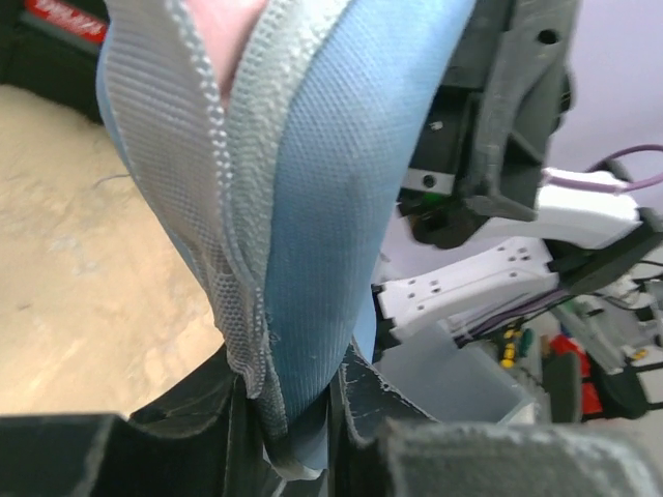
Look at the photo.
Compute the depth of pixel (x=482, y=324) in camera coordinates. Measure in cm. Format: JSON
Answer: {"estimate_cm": 86.8}
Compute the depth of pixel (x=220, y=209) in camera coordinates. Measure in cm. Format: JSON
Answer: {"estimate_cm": 6.9}
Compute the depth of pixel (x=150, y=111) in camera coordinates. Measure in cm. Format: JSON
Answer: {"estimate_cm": 6.8}
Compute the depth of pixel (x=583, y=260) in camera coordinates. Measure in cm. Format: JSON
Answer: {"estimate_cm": 46.7}
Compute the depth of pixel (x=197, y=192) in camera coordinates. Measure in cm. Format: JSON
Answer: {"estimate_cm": 7.1}
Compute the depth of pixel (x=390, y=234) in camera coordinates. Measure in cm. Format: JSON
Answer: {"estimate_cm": 85.9}
